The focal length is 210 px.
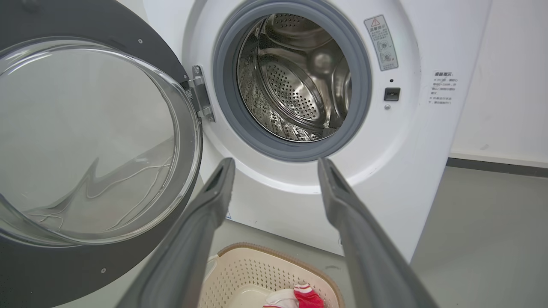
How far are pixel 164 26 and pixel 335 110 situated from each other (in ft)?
1.913

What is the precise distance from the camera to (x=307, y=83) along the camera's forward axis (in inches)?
30.89

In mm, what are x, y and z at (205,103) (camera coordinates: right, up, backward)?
(-169, 123, -539)

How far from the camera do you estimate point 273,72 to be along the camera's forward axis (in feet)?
2.679

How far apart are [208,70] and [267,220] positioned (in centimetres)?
45.4

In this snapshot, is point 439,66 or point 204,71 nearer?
point 439,66

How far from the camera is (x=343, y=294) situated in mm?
532

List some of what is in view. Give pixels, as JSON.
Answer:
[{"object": "door", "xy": [43, 273]}]

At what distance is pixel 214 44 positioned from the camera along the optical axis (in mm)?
453

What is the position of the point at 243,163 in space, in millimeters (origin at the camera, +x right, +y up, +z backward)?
(-78, -33, -592)

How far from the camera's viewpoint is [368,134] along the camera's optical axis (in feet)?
1.318

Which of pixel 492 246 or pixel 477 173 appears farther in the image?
pixel 477 173

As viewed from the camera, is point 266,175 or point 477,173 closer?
point 266,175

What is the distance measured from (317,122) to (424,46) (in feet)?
1.837

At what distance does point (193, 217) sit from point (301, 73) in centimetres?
78.0

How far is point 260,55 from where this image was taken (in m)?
0.808

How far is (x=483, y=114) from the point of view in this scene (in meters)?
0.757

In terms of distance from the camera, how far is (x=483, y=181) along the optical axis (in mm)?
794
